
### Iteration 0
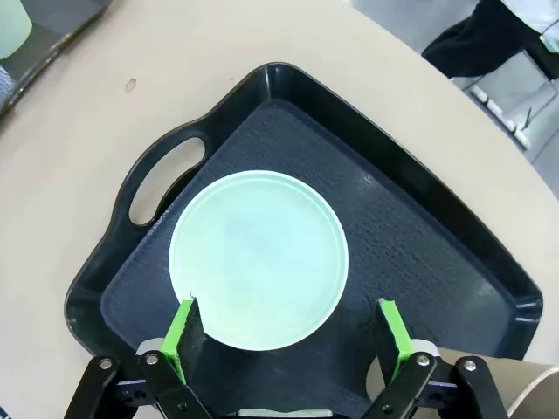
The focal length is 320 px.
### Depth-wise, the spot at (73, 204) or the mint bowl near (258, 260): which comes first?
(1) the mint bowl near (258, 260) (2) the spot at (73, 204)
1

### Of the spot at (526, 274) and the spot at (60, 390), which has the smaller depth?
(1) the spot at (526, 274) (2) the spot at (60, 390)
2

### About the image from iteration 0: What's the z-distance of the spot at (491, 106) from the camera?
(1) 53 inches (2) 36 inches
1

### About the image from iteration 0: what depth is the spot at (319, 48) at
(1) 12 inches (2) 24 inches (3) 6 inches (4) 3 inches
1


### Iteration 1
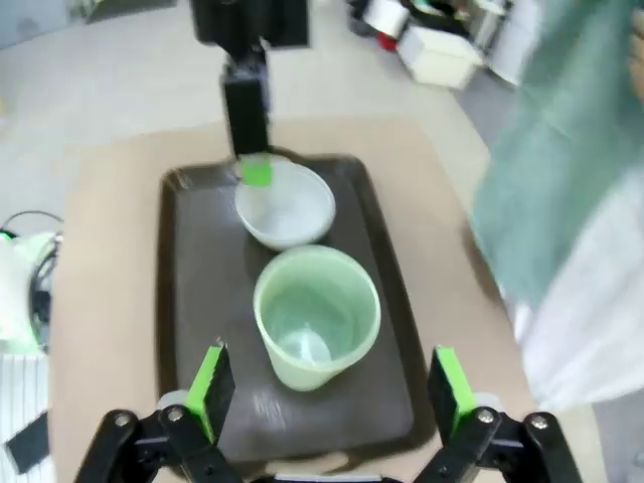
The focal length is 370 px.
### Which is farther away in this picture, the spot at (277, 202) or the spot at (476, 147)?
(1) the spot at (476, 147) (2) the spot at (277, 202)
1


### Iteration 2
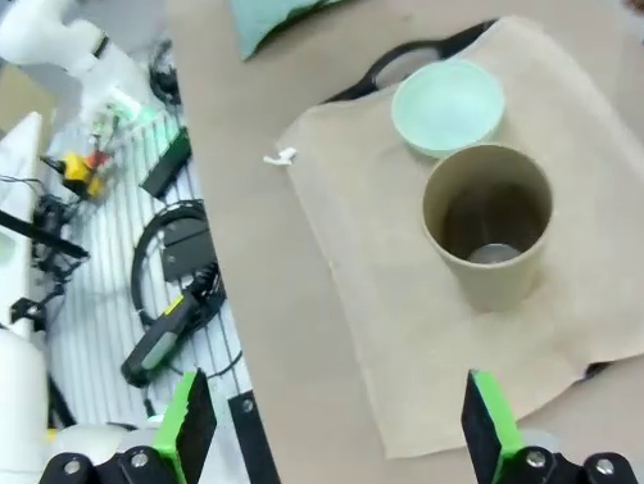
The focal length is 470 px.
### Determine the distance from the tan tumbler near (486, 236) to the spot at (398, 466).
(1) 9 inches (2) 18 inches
1

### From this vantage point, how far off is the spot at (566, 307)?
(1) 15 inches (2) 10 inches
1

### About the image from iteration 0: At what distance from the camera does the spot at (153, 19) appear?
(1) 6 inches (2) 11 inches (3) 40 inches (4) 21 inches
2

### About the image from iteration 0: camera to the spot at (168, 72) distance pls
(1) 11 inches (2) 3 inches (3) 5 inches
1

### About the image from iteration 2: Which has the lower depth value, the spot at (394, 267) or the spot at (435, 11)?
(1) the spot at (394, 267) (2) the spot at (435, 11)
1

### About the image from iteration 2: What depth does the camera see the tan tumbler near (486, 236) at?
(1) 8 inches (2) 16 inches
2

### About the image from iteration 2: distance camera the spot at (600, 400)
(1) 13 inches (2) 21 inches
1

